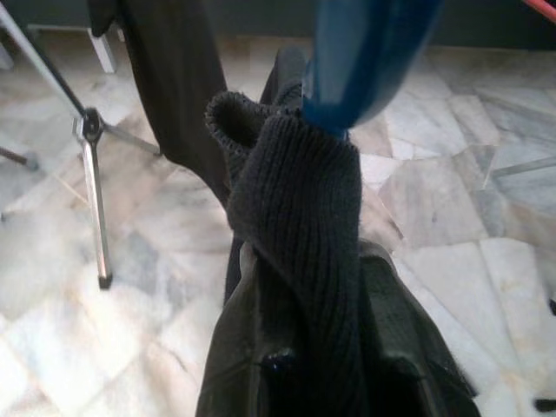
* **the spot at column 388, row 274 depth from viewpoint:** 6.7 centimetres
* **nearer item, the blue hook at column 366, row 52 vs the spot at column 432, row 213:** the blue hook at column 366, row 52
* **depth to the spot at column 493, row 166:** 114.4 centimetres
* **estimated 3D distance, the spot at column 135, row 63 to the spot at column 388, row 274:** 71.1 centimetres
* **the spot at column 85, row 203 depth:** 99.2 centimetres
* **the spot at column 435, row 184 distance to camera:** 108.7 centimetres
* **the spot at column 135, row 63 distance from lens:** 65.1 centimetres
